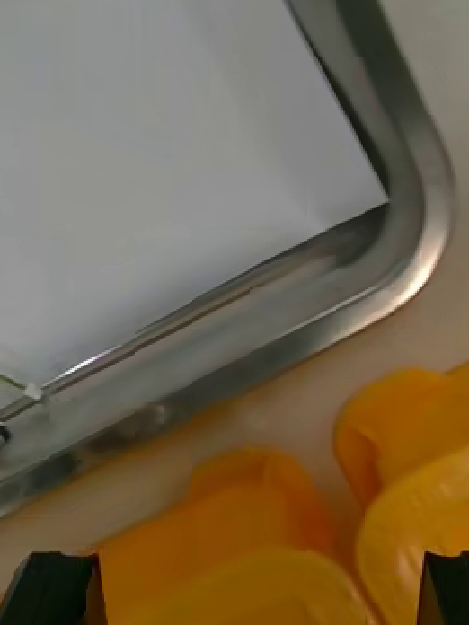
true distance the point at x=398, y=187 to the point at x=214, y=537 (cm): 12.1
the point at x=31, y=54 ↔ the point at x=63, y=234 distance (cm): 5.7
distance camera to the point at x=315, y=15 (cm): 19.8
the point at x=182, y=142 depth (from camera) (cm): 22.2
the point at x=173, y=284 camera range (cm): 23.9
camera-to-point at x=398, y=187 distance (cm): 21.6
